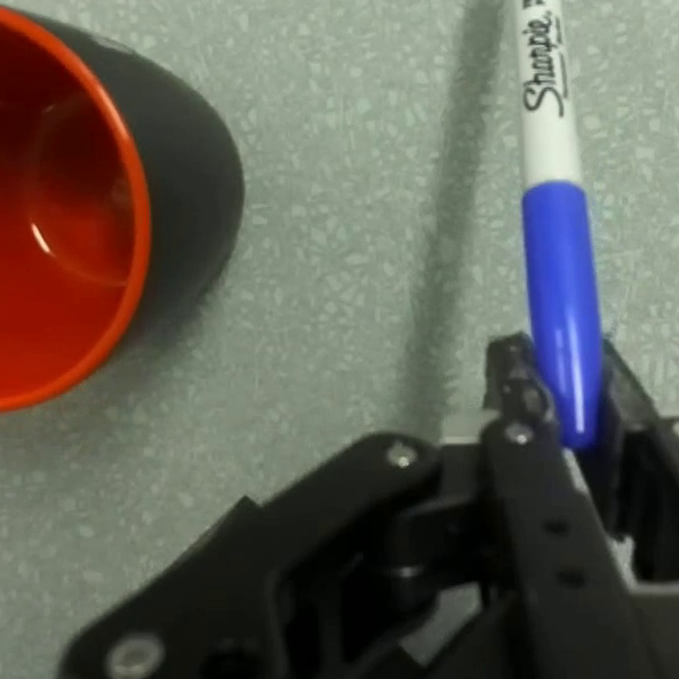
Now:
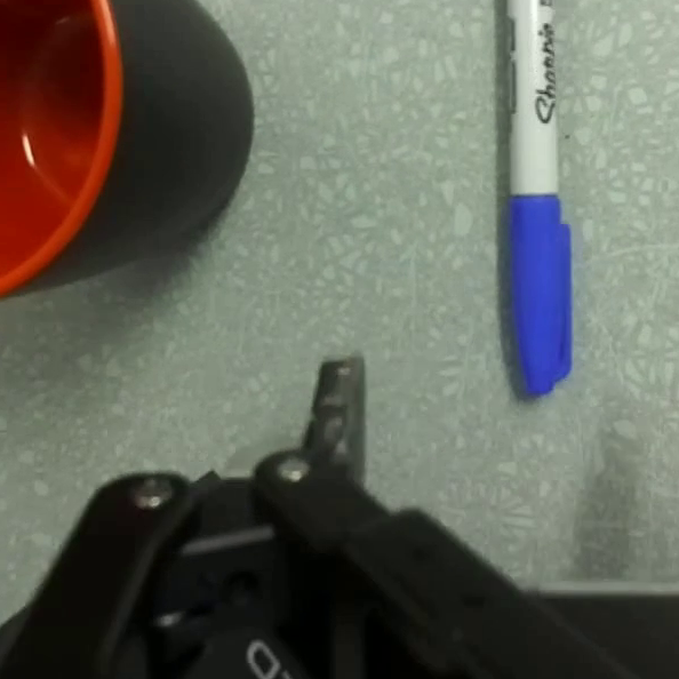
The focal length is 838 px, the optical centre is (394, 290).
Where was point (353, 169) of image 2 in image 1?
[342, 212]
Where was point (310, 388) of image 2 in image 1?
[326, 412]
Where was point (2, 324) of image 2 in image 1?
hidden
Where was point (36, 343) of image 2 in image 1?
[63, 401]
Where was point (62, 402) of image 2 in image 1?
[95, 452]
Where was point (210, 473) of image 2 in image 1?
[244, 499]
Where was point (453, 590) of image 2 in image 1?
on the gripper
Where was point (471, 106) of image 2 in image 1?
[443, 146]
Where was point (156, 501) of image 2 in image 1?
on the gripper
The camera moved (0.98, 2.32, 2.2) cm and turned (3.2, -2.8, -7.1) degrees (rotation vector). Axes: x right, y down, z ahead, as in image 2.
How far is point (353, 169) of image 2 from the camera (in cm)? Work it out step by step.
Match in image 1: (342, 212)
Lens distortion: small
Corrected for the turn = (342, 212) rotated by (-3.2, 2.8, 7.1) degrees = (390, 256)
Parallax in y = 256 - 169 = 87 px
Pixels from centre = 256 - 290 = -34 px
Depth = (focal length * move down - pixels from centre * move ahead) / parallax = (838 * 2.32 - (-34) * 2.2) / 87 = (1944.16 - (-74.8)) / 87 = 2018.96 / 87 = 23.2 cm
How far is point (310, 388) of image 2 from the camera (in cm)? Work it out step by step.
Match in image 1: (326, 412)
Lens distortion: small
Corrected for the turn = (326, 412) rotated by (-3.2, 2.8, 7.1) degrees = (349, 453)
Parallax in y = 453 - 388 = 65 px
Pixels from centre = 453 - 290 = 163 px
Depth = (focal length * move down - pixels from centre * move ahead) / parallax = (838 * 2.32 - 163 * 2.2) / 65 = (1944.16 - 358.6) / 65 = 1585.56 / 65 = 24.4 cm
